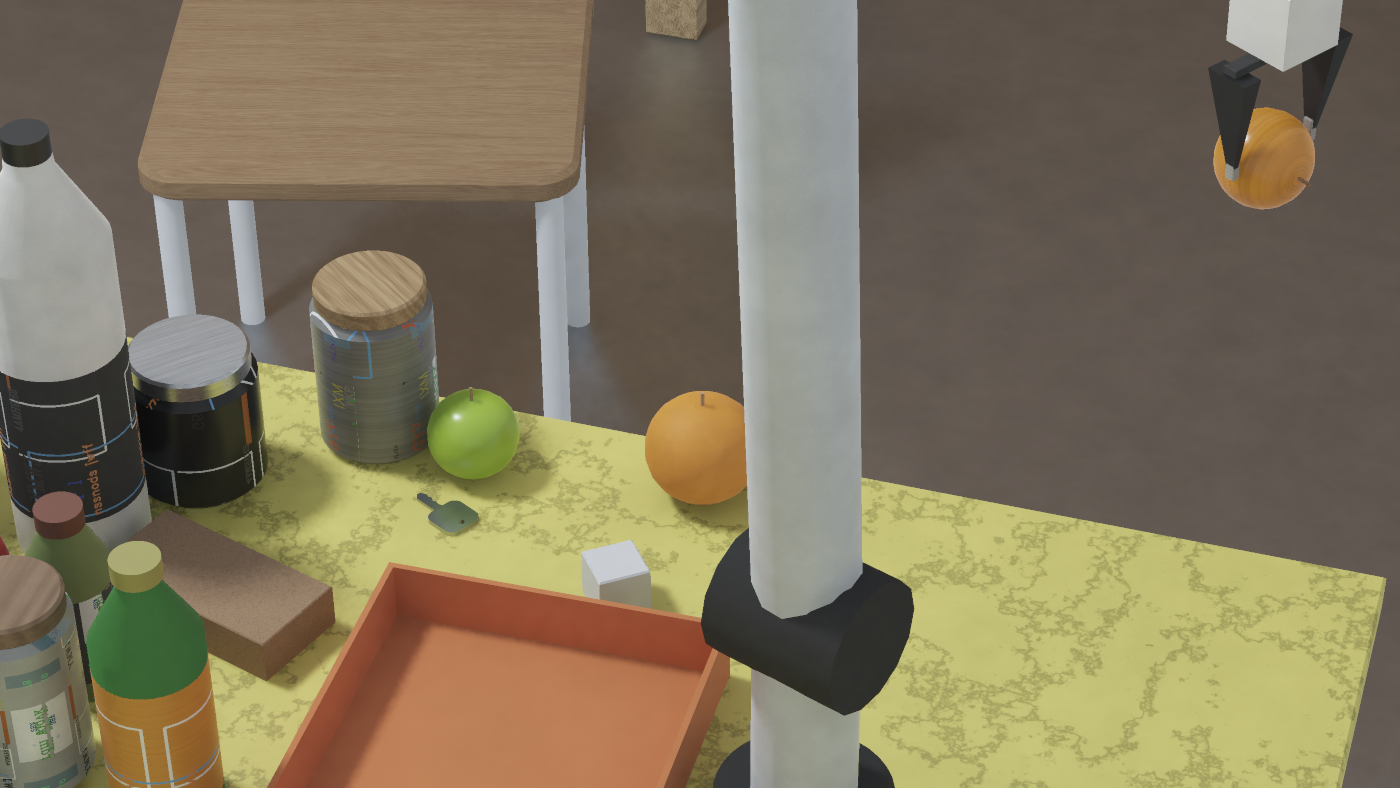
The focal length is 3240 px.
Please report the distance between the lens and the jar at 198,411. Reply in plain English.
=> Maybe 210 cm.
Give the depth of the block at 616,575 relative to the camera. Reply in plain English.
=> Approximately 205 cm.
Does the key at 449,515 or the bottle at 152,680 sit farther from the camera? Reply in plain English.
=> The more distant is the key.
Depth reading at point 411,519? Reply in plain English.
=> About 215 cm.
distance from camera to point 241,419? Reply in plain English.
=> Looks like 213 cm.
What's the distance to point 1269,48 from the camera position? Reply in plain English.
=> I'd say 203 cm.
